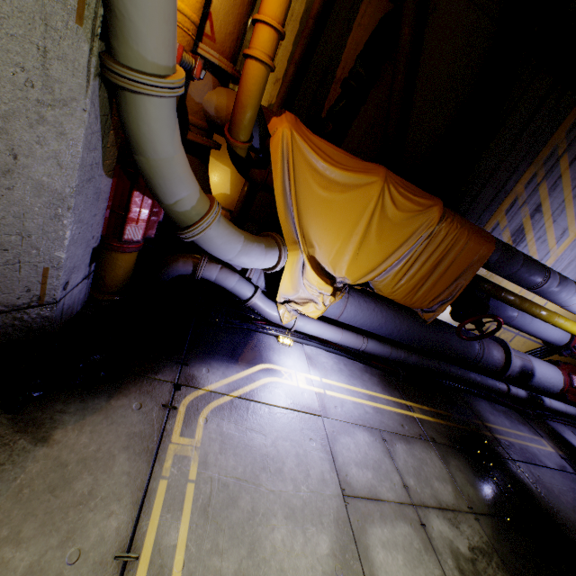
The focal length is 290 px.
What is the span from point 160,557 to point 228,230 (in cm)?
228

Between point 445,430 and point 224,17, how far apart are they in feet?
17.4

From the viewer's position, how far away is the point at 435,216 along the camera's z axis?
3.95m

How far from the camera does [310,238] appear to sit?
376 cm

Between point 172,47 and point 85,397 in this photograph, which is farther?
point 85,397

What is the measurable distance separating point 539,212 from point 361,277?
4.21 metres

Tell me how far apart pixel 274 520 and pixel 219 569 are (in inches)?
17.8

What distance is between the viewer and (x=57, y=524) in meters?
1.49

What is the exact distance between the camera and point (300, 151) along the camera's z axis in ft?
10.7

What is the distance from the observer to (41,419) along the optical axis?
6.09ft

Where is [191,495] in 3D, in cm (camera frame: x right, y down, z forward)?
(-63, 134, 187)

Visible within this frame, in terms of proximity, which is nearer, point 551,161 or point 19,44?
point 19,44

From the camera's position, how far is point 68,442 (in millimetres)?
1818

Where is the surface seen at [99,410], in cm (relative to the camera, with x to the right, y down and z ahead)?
(-135, 88, 206)

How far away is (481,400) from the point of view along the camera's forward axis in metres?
5.08

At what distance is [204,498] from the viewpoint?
189 centimetres

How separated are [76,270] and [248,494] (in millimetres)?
2202

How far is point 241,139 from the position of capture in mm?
3115

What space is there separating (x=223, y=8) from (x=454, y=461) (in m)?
5.33

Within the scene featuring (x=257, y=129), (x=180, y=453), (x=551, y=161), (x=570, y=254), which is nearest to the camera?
(x=180, y=453)

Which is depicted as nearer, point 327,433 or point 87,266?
point 87,266

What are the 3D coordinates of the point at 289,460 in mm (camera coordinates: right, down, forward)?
(11, 1434, 2396)

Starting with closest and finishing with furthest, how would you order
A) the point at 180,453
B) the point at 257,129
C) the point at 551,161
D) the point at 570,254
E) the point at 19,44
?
the point at 19,44 → the point at 180,453 → the point at 257,129 → the point at 551,161 → the point at 570,254
